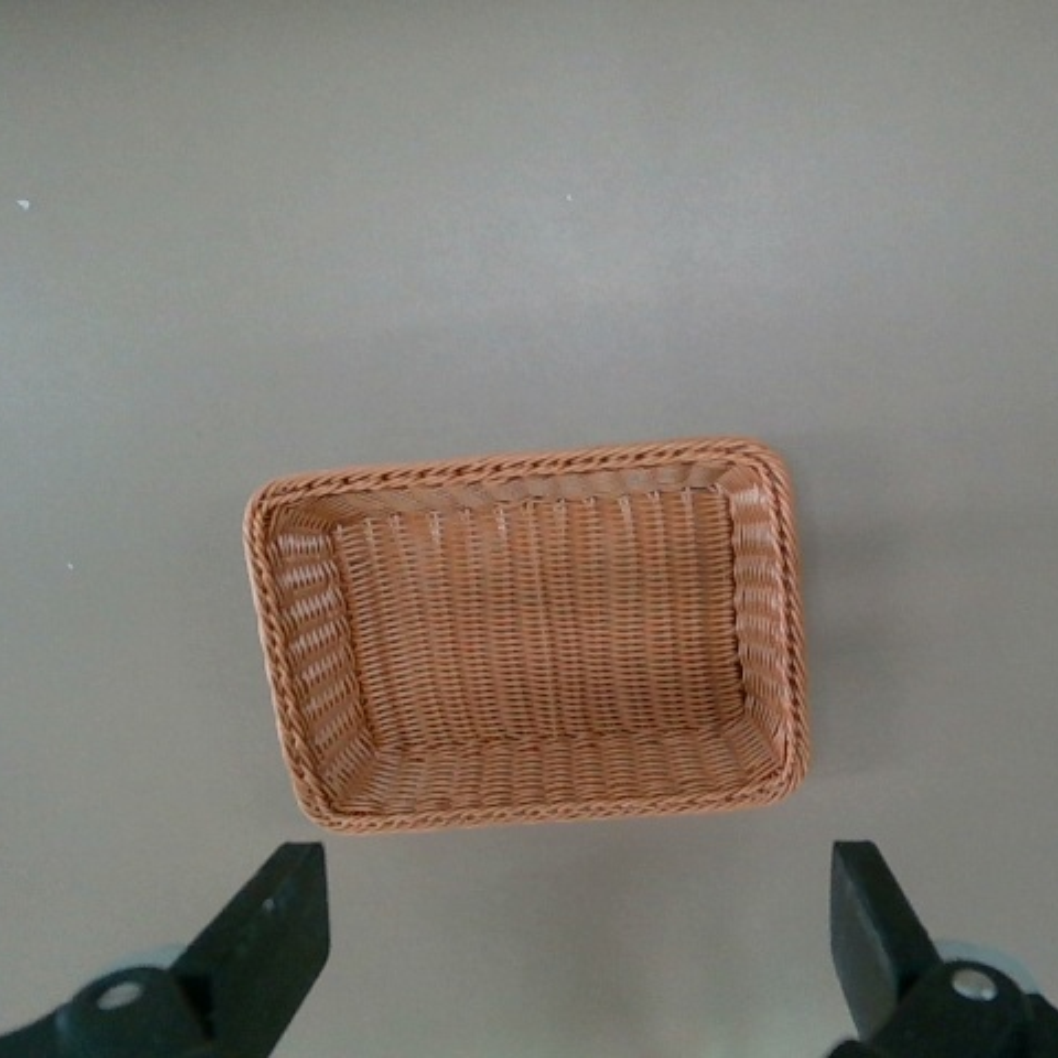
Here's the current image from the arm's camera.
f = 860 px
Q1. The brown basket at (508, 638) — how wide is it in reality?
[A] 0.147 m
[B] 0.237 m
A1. [B]

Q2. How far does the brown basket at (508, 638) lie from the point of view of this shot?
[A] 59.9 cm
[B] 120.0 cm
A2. [A]

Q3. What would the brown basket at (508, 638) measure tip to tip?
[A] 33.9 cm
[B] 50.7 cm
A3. [A]

